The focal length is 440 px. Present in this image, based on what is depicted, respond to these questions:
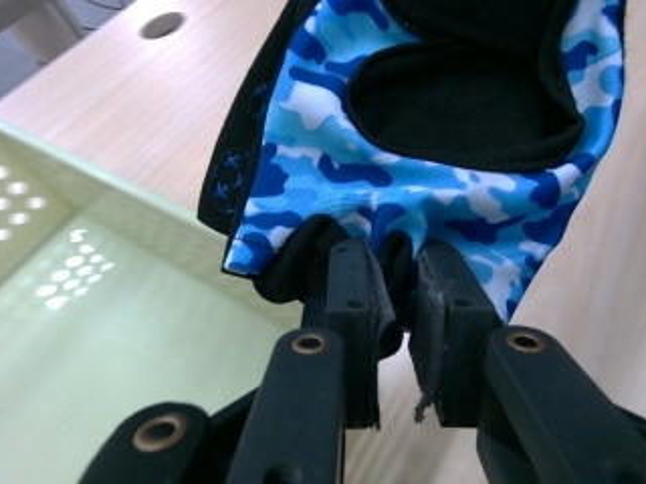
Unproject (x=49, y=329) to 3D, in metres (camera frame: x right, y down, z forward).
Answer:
(-0.165, 0.053, 0.278)

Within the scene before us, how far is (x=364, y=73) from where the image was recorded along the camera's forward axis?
102 mm

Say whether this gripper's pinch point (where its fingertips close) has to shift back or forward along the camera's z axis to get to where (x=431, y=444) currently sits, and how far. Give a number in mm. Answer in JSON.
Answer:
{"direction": "forward", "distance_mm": 80}

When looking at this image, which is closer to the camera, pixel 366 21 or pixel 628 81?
pixel 366 21

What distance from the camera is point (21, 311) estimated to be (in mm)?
290

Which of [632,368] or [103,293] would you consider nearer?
[632,368]

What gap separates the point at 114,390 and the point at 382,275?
21.2cm

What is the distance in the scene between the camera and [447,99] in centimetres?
10.4

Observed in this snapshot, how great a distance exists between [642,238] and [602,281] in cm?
3.6

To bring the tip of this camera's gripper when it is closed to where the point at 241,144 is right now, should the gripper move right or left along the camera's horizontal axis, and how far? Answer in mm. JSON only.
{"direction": "left", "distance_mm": 37}

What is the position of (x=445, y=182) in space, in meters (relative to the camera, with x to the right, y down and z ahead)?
(0.027, -0.013, 0.094)

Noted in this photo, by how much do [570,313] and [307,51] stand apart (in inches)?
7.29

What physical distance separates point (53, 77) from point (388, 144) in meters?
0.47

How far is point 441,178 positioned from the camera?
9.5cm

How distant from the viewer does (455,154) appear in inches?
3.78

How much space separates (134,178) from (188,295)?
0.12m

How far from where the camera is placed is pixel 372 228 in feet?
0.32

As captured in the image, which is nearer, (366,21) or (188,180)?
(366,21)

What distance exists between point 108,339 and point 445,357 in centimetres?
24.4

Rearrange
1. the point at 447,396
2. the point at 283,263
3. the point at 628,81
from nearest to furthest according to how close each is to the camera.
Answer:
the point at 447,396, the point at 283,263, the point at 628,81

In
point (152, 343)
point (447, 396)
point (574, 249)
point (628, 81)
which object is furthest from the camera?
point (628, 81)

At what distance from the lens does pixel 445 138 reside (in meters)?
0.10

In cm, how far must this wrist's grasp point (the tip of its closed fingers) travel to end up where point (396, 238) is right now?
2.0

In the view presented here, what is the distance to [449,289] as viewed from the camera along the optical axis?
76 mm

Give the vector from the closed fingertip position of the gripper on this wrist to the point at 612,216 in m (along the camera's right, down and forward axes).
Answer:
(0.143, -0.022, 0.118)

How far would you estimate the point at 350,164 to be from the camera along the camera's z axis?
0.10 meters

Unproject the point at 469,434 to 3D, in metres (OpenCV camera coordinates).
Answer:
(0.066, 0.086, 0.191)
